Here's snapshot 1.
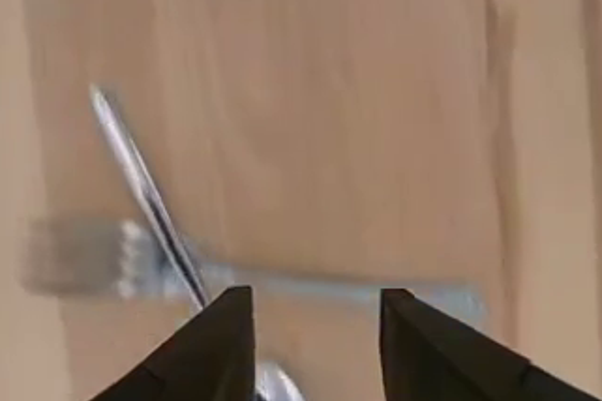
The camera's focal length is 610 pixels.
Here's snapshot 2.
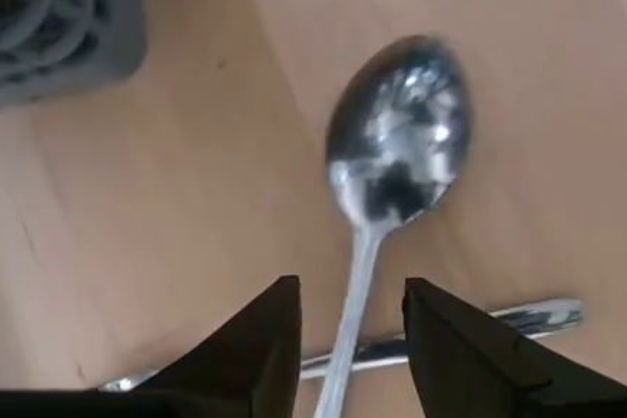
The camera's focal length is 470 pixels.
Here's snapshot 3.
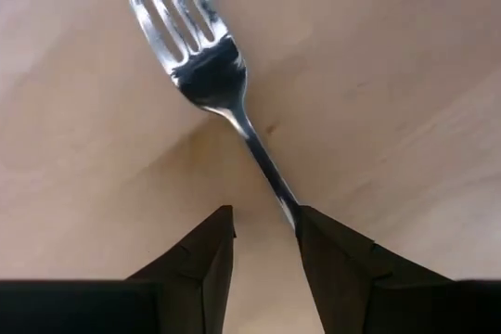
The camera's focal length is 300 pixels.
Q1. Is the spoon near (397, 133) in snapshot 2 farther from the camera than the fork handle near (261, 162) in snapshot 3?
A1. Yep.

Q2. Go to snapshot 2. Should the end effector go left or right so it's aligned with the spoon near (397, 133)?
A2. Right.

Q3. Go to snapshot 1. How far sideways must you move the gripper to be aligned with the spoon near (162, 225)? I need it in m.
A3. 0.05 metres left.

